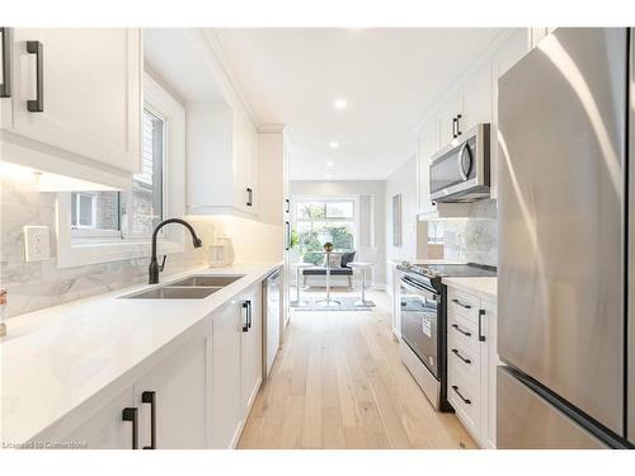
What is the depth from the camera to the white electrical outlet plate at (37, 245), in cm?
117.6
